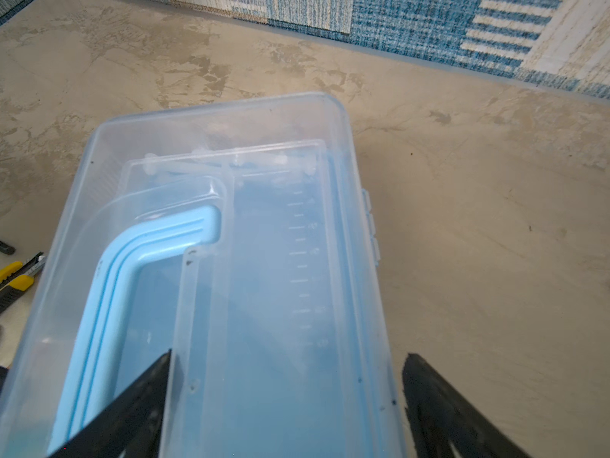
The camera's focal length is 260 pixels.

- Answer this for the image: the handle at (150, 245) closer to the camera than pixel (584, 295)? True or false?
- True.
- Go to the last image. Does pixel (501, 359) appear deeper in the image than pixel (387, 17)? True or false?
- False.
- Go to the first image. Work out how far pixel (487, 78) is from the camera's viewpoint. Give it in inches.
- 12.0in.
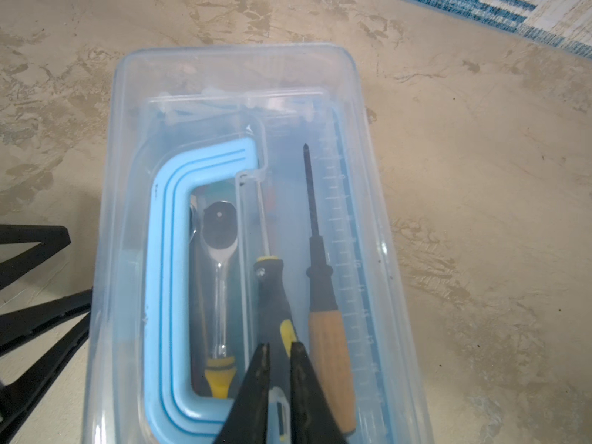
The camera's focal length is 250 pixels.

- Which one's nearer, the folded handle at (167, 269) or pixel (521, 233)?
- The folded handle at (167, 269).
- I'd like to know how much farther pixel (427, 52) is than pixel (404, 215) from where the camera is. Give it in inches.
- 2.4in.
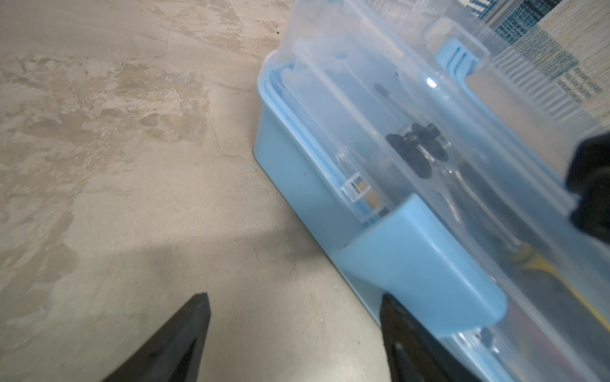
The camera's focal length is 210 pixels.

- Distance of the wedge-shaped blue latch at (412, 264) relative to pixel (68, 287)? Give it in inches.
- 6.9in.
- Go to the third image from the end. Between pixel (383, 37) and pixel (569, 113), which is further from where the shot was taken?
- Pixel (383, 37).
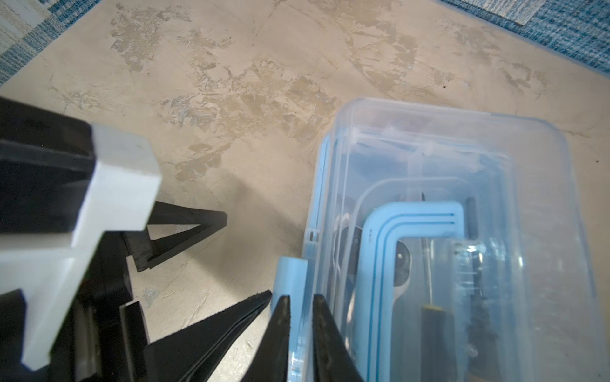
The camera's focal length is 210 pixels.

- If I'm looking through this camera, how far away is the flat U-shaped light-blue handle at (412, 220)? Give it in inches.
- 4.6in.
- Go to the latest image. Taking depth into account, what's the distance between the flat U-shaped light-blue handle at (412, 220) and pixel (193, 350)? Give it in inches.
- 5.0in.
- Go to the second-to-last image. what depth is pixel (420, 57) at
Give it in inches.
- 3.8in.
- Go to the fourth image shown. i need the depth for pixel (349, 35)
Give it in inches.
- 12.5in.
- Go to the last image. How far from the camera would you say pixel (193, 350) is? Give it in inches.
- 4.1in.
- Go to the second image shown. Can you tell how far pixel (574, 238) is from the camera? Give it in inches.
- 11.1in.
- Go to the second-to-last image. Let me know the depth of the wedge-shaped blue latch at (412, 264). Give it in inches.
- 3.4in.
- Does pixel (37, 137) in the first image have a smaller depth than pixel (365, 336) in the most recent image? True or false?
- False.
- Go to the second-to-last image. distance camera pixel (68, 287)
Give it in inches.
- 4.6in.
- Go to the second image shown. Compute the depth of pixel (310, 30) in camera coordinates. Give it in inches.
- 12.4in.
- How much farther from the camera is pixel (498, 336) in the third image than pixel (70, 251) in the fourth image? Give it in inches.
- 0.8in.
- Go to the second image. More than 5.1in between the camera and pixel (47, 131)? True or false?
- True.
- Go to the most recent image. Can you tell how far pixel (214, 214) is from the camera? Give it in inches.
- 7.5in.
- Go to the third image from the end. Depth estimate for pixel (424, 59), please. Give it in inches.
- 12.7in.
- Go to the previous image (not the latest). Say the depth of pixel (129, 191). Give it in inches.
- 5.8in.
